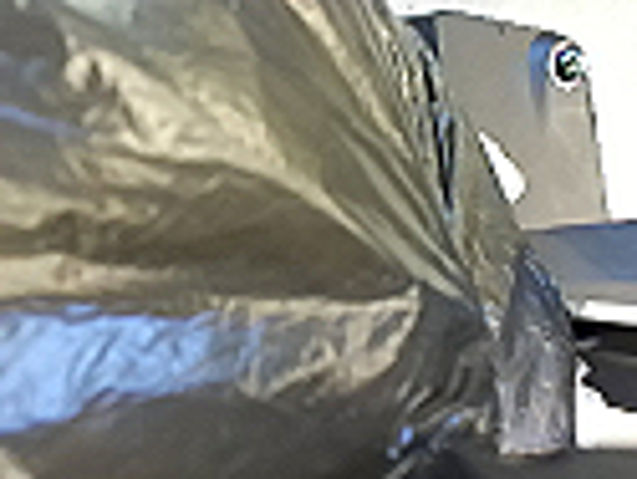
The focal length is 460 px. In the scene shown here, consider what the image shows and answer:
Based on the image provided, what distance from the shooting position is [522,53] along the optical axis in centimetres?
56.3

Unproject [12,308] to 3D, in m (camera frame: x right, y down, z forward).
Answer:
(-0.057, 0.013, 0.084)

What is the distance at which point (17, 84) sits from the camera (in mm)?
98

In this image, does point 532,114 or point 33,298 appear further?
point 532,114

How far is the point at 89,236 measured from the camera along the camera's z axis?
0.094m

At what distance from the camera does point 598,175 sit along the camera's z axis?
58.9 centimetres

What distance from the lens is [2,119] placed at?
0.092m

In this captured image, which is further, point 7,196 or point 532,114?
point 532,114

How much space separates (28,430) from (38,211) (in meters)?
0.041

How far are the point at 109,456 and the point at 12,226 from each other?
0.156 ft

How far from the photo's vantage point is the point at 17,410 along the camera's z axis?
8.0 cm

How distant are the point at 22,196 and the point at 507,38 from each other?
595 millimetres

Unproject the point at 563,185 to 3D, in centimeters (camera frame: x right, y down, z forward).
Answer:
(29.5, -6.5, 56.7)

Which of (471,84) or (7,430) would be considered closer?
(7,430)

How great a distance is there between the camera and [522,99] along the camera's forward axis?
55.8 cm

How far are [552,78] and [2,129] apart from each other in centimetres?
61.7

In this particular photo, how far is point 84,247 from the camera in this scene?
9.4 cm

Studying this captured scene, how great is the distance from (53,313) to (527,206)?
54.5cm

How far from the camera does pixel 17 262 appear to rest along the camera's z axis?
8.6 cm

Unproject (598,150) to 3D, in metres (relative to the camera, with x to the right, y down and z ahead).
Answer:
(0.352, -0.112, 0.591)

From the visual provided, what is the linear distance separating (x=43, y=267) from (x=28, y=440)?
3.1 cm
